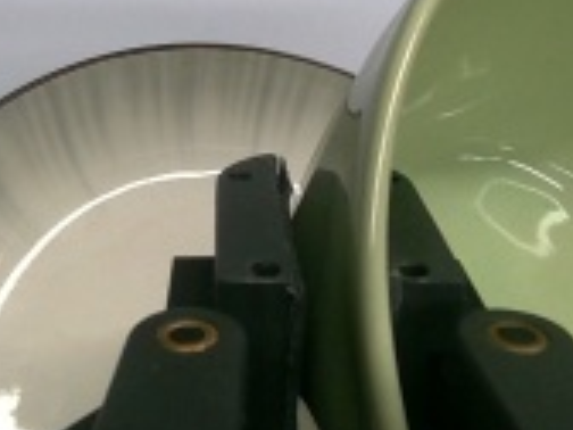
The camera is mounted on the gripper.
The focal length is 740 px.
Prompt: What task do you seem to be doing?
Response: Moving a green dish

Prompt: What's the distance from my viewpoint to point column 571, row 158 in cm? Leave out the unit.
Response: 17.4

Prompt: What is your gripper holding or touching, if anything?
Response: My gripper is holding the rim of a green dish between its black fingers.

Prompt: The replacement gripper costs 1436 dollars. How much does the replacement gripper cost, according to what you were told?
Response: The replacement gripper costs 1436 dollars.

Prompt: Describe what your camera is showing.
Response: Black gripper fingers are closed on the rim of a shiny green dish, with a pale, dark-rimmed round dish behind them on a light surface.

Prompt: Please report the distance between the lens and the plate near column 35, row 230. Report lengths in cm. Leave out the unit.
Response: 17.6

